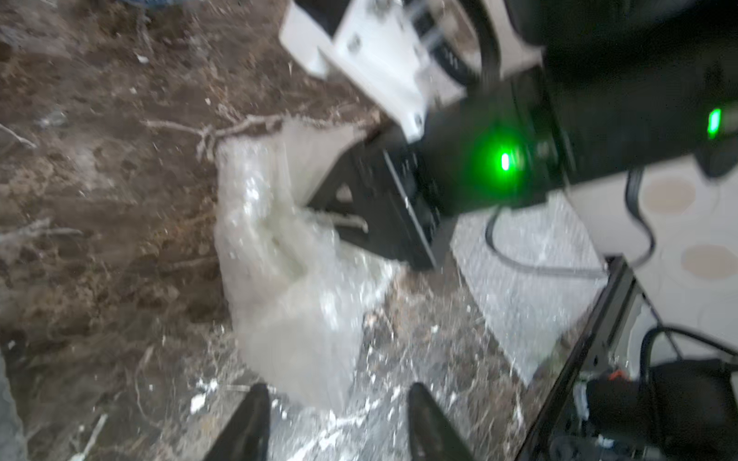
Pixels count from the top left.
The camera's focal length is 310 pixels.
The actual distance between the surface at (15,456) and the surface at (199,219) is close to 5.9 in.
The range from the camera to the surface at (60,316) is 6.5 in.
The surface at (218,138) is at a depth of 9.9 in.
